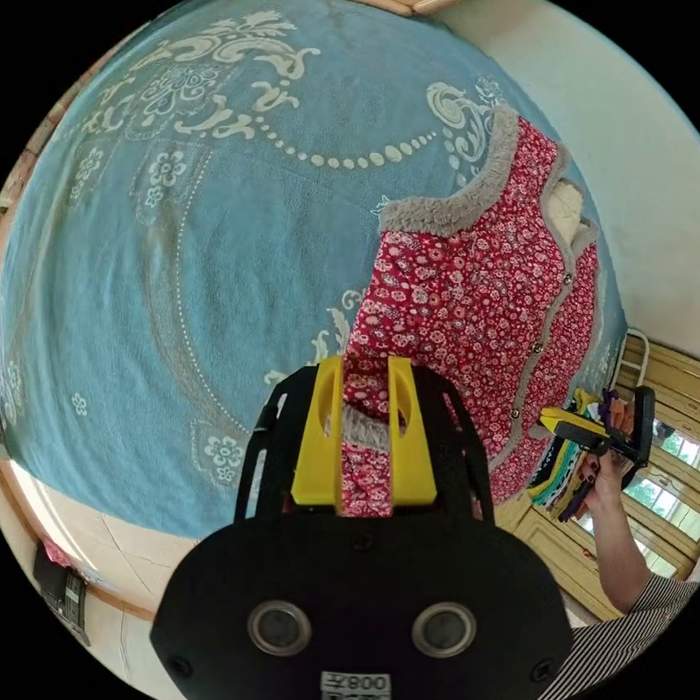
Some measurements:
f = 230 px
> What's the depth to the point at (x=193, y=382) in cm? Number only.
15.8
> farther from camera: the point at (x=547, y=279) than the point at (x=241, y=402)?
Yes.
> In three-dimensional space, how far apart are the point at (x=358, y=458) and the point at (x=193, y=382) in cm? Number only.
15.0
